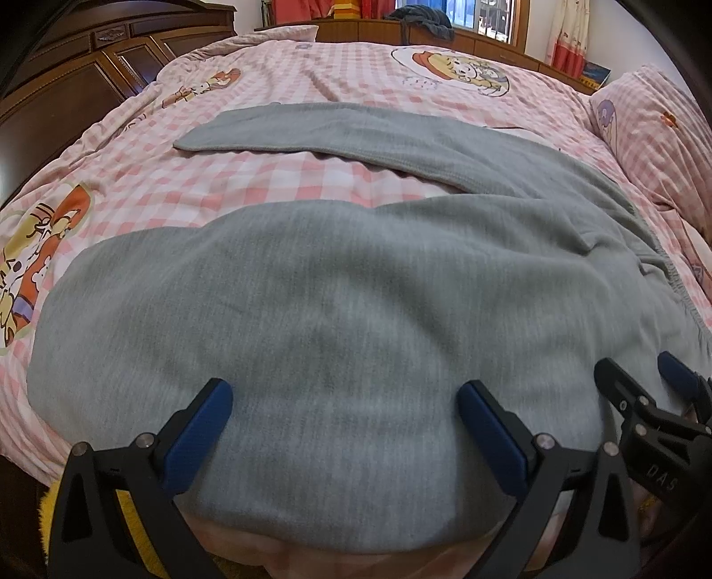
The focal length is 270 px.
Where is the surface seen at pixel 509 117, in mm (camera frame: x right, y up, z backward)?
(291, 330, -330)

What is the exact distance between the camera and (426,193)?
6.64 inches

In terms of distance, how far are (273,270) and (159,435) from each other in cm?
8.9

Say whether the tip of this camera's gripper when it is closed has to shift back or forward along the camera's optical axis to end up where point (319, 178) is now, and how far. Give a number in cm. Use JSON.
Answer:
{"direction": "forward", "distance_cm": 4.6}

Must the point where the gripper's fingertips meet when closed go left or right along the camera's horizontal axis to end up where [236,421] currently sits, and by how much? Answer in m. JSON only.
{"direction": "left", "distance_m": 0.041}

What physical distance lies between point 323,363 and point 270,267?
55mm

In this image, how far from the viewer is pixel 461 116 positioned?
0.972 ft

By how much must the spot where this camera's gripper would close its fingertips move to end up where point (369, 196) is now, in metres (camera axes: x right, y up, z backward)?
(0.016, 0.104, -0.034)

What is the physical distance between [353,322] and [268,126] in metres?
0.276

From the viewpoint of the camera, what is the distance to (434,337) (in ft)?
0.353

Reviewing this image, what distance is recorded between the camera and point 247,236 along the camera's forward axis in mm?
134

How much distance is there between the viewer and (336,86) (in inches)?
14.33

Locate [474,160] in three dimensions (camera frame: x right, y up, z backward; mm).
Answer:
(115, 128, -197)

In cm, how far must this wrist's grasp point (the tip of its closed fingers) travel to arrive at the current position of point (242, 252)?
8.0

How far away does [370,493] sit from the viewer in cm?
7.8

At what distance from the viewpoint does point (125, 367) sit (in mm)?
98

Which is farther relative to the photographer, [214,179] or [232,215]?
[214,179]

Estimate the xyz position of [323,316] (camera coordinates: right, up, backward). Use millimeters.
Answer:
(-9, -5, -113)

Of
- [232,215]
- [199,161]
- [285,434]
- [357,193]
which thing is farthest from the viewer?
[199,161]

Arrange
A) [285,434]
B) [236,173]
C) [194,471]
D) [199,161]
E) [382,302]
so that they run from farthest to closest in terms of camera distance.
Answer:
[199,161], [236,173], [382,302], [285,434], [194,471]

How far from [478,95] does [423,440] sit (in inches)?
27.99

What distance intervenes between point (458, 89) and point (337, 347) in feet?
2.206

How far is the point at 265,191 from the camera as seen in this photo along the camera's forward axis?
168 mm

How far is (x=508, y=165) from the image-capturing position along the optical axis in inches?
8.40

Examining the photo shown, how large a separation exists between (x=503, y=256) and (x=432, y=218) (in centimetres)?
4.8

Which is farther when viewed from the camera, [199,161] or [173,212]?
[199,161]

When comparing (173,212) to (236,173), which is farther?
(236,173)
